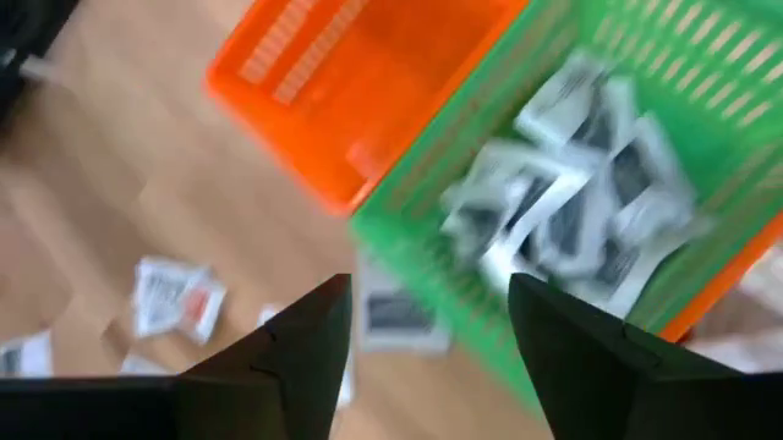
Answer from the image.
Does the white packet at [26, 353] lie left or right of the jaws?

left

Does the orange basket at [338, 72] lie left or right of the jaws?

left

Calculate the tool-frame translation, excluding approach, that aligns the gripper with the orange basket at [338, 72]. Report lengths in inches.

left: 1.8 in, up: 2.2 in

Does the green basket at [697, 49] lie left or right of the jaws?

right

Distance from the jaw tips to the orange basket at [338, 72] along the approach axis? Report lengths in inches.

roughly 6.1 in

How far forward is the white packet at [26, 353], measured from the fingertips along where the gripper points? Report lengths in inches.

roughly 5.6 in

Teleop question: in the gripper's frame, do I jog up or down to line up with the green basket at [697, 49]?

up

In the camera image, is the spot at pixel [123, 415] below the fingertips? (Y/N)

Y

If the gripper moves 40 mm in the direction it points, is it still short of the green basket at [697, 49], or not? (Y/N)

Y

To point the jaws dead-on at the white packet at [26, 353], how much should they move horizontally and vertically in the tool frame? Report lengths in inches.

left: 11.3 in, down: 5.5 in

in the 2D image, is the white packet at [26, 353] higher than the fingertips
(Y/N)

N

